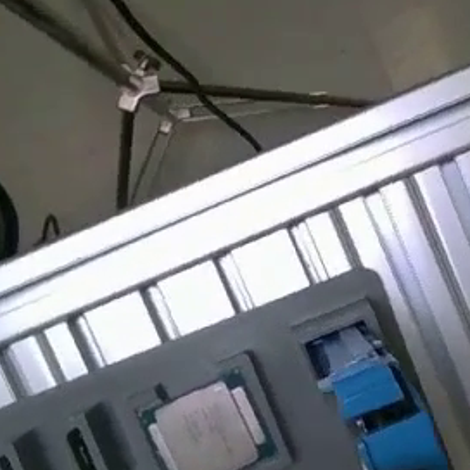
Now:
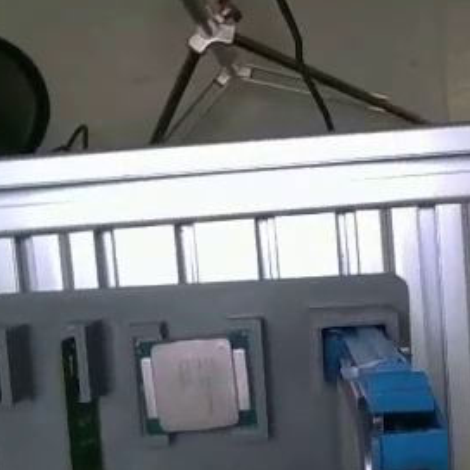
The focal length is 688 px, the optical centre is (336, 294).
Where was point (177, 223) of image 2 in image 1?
[141, 288]
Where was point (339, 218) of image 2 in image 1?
[292, 231]
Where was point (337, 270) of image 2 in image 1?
[307, 281]
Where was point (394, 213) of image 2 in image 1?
[343, 209]
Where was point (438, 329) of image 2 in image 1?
[421, 304]
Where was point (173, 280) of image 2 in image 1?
[156, 342]
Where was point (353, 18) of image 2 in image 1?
[271, 27]
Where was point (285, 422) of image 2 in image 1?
[305, 442]
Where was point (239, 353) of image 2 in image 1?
[238, 391]
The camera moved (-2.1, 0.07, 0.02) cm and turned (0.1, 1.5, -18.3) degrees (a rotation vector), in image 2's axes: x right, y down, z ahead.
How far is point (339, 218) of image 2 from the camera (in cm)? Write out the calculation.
Same point in image 1: (292, 231)
Lens distortion: small
Without the rotation = (292, 231) rotated by (-0.1, -1.5, 18.3) degrees = (296, 219)
Shift in x = 296 - 339 = -43 px
Pixels from centre = 296 - 336 = -40 px
Depth = (focal length * move right - pixels from centre * move ahead) / shift = (688 * (-2.1) - (-40) * 0.02) / (-43) = (-1444.8 - (-0.8)) / (-43) = -1444 / (-43) = 33.6 cm
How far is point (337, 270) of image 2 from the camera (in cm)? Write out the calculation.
Same point in image 1: (307, 281)
Lens distortion: small
Without the rotation = (307, 281) rotated by (-0.1, -1.5, 18.3) degrees = (295, 271)
Shift in x = 295 - 337 = -42 px
Pixels from centre = 295 - 336 = -41 px
Depth = (focal length * move right - pixels from centre * move ahead) / shift = (688 * (-2.1) - (-41) * 0.02) / (-42) = (-1444.8 - (-0.82)) / (-42) = -1443.98 / (-42) = 34.4 cm
